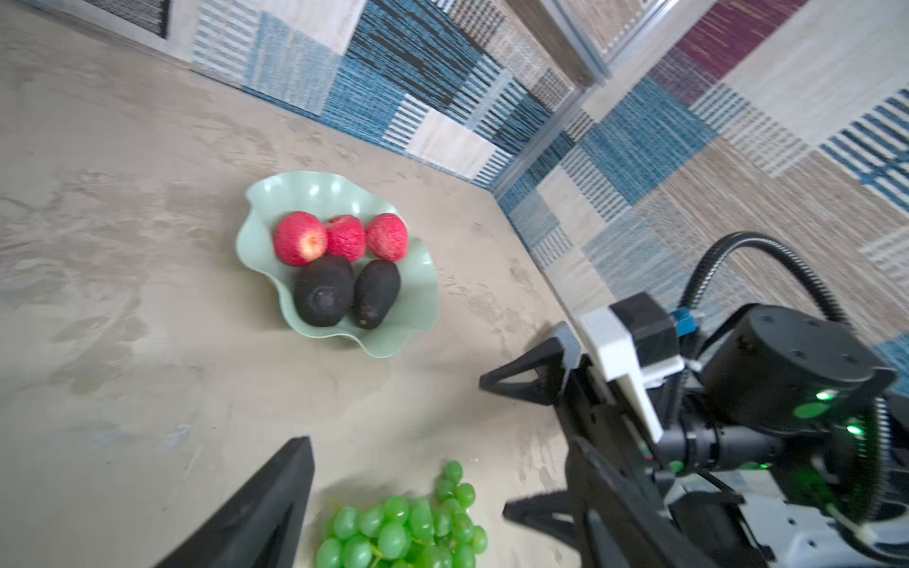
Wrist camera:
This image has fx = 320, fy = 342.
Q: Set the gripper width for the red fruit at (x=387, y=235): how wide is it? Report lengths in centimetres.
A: 5.1 cm
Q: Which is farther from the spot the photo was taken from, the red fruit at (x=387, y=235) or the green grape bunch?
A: The red fruit sits farther back.
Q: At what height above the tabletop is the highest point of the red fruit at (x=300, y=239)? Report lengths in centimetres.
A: It reaches 5.8 cm.
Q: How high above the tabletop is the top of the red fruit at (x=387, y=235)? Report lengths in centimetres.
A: Its top is 8.0 cm up.
